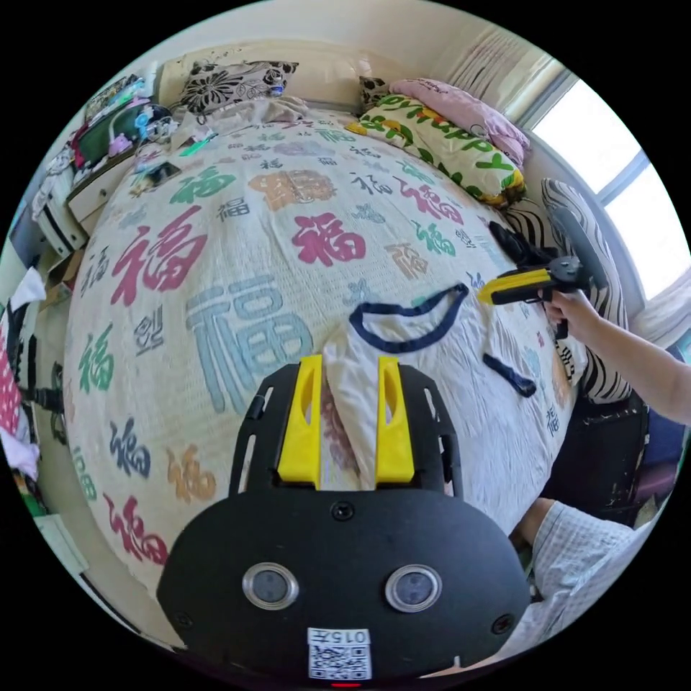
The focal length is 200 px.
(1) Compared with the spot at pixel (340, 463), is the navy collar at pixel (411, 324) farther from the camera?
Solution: Yep
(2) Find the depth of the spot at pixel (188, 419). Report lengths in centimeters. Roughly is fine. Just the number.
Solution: 17
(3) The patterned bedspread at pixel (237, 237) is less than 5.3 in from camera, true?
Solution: Nope
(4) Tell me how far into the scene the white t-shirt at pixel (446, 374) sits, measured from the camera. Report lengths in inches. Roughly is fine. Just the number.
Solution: 11
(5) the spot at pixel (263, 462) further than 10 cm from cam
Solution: Nope
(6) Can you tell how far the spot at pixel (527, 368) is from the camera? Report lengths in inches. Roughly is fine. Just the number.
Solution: 12
